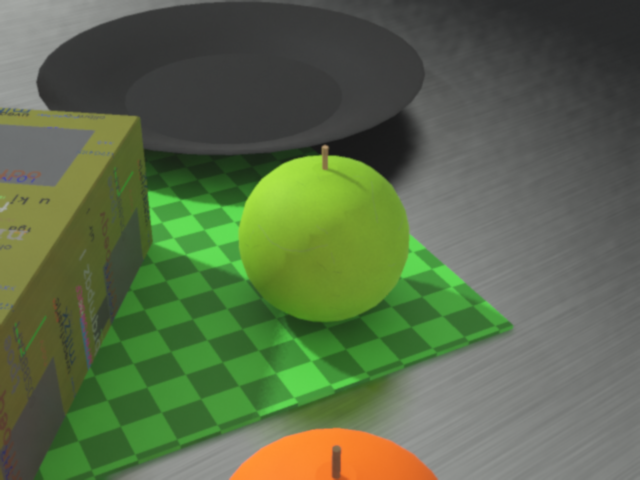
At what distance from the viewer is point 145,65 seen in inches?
25.76

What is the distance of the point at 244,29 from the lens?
695mm

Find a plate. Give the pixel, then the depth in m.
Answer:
[235, 76], 0.645 m

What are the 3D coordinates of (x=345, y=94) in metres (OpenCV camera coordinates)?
(0.016, -0.094, 0.621)

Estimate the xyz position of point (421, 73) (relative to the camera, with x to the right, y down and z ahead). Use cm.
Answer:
(6.4, -10.4, 60.1)

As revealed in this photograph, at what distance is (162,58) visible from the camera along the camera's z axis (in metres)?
0.665

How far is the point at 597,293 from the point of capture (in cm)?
45.1

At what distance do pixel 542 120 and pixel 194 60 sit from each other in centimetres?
24.1

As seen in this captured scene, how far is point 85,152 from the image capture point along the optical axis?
1.350ft

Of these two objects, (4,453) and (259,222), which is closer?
(4,453)

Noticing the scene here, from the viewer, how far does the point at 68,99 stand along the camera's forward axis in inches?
22.83

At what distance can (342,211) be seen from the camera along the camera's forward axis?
387mm

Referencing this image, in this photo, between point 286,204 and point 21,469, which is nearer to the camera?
point 21,469

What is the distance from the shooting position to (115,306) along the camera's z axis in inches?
16.82

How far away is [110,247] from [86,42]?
0.917 ft

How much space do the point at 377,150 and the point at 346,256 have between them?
195 mm

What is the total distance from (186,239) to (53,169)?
0.327 feet
